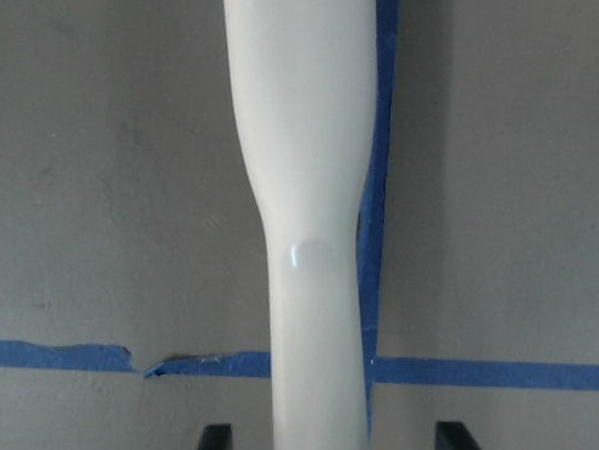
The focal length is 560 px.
Point x=237, y=209 has a depth from the camera of 7.9 in.
From where the picture was taken, point x=292, y=373 is about 5.8 in away.
The camera sees point x=564, y=105 at a depth of 7.8 in.
